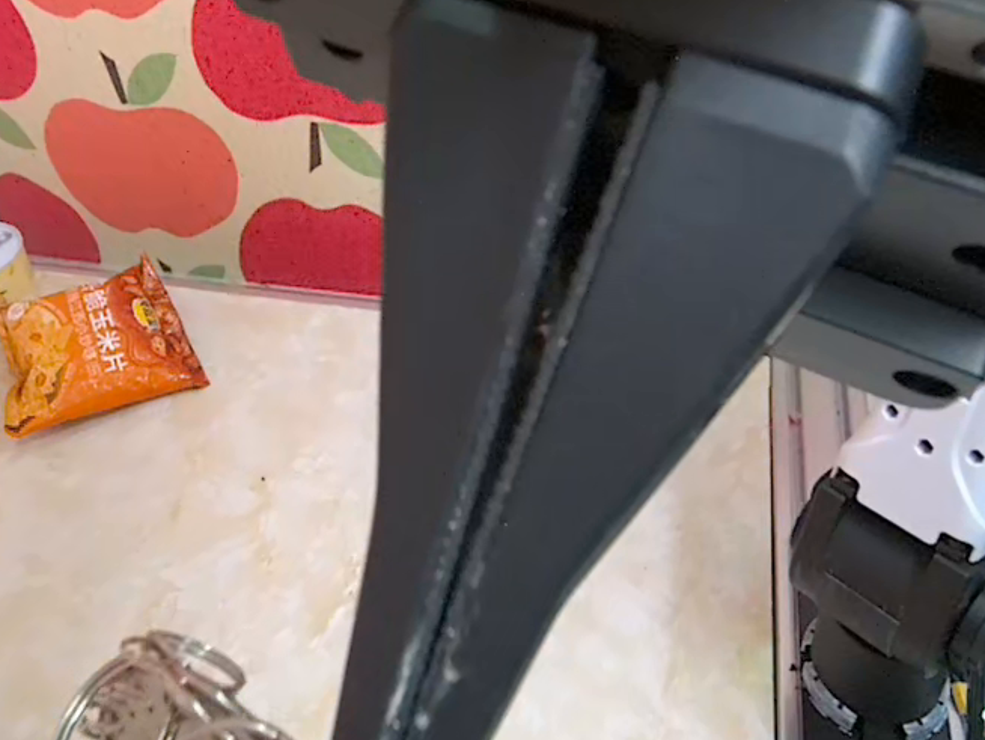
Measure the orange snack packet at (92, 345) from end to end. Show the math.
True size ≈ 12.9 cm
Opposite edges: (11, 367), (181, 322)
Apparent size = √((181 - 11)² + (367 - 322)²) = 176 px
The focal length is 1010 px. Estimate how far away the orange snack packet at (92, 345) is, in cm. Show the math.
Depth = focal length · true size / apparent size = 1010 · 12.9 / 176 = 74.0 cm
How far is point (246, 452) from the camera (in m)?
0.714
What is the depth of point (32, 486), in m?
0.713
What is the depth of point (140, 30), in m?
0.816
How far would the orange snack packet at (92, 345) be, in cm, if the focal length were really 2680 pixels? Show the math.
Depth = focal length · true size / apparent size = 2680 · 12.9 / 176 = 196.4 cm
